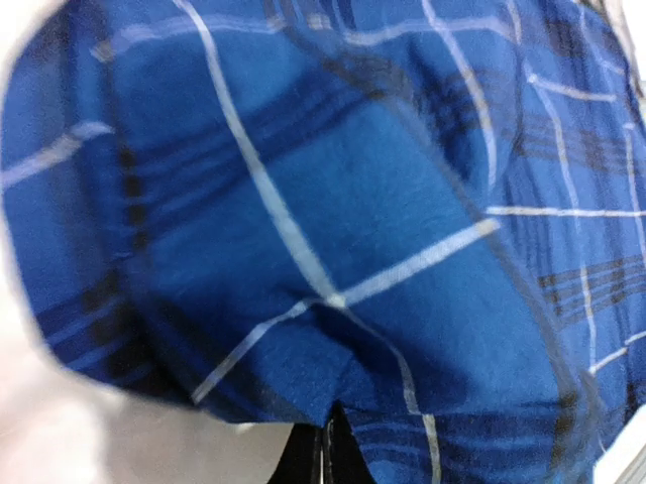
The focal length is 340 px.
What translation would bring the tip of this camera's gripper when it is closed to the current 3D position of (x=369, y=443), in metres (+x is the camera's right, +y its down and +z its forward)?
(0.018, 0.025, 0.019)

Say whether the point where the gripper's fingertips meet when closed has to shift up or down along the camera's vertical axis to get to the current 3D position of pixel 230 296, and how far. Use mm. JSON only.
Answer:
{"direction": "up", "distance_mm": 34}

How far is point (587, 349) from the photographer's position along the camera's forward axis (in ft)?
0.55

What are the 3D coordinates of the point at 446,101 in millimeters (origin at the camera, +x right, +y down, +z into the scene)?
(58, -62, 142)

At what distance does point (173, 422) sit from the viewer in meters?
0.10

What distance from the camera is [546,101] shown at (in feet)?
0.65

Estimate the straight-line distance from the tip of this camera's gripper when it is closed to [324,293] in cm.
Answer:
3.6

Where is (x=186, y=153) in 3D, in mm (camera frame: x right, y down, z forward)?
(-45, -28, 109)

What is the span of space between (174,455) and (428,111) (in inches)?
6.77

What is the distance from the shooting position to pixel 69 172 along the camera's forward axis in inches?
3.66

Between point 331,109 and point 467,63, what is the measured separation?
0.09 metres

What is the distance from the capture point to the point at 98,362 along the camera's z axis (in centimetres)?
9.1

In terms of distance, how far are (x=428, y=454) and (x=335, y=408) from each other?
0.216 feet

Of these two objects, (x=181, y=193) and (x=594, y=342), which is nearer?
(x=181, y=193)

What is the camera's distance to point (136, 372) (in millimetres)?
96

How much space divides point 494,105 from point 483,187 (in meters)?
0.04

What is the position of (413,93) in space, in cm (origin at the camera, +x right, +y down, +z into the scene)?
(4.2, -6.4, 14.2)

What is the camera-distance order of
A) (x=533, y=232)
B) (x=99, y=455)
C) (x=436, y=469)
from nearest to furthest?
(x=99, y=455) → (x=436, y=469) → (x=533, y=232)

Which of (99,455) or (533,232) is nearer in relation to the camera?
(99,455)

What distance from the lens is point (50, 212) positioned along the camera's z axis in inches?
3.50

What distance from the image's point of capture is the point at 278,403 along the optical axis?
90mm

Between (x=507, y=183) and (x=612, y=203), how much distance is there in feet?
0.46

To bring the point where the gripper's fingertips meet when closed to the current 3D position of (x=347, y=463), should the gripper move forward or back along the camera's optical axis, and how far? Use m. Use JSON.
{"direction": "back", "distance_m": 0.032}

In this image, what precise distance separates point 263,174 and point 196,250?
33 millimetres

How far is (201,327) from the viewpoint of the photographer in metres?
0.10

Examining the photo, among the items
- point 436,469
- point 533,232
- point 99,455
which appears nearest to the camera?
point 99,455

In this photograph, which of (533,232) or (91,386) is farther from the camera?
(533,232)
